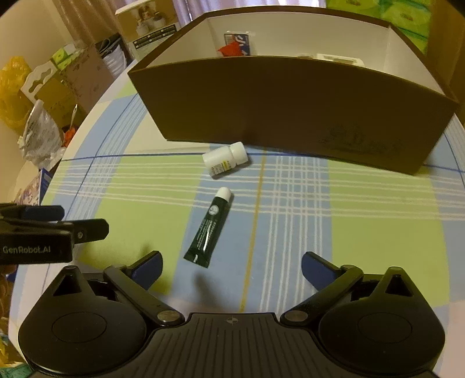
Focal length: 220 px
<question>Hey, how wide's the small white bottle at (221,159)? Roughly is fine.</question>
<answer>27 mm</answer>
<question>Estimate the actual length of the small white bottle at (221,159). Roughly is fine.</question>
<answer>47 mm</answer>
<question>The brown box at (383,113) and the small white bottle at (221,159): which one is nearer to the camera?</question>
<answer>the brown box</answer>
